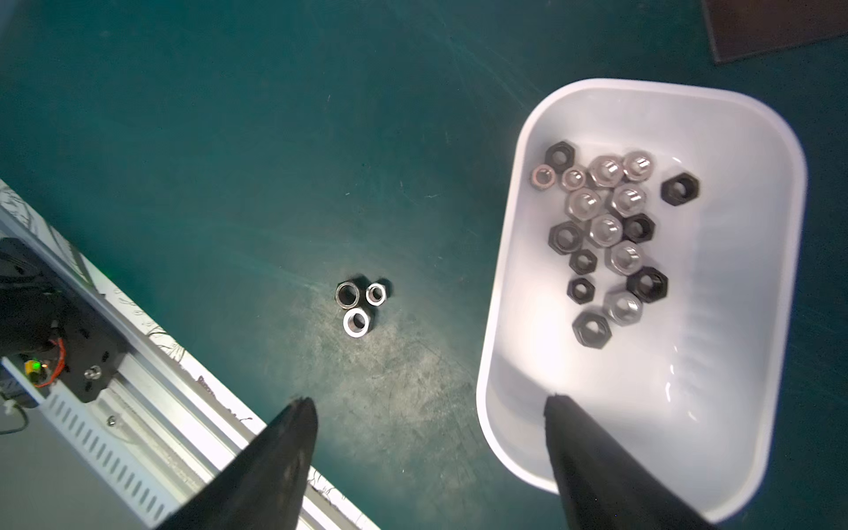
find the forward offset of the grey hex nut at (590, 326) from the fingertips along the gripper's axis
133 mm
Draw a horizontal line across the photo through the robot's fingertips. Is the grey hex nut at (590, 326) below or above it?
above
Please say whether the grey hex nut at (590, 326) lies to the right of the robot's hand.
yep
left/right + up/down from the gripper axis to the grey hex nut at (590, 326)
136 mm to the right / 68 mm down
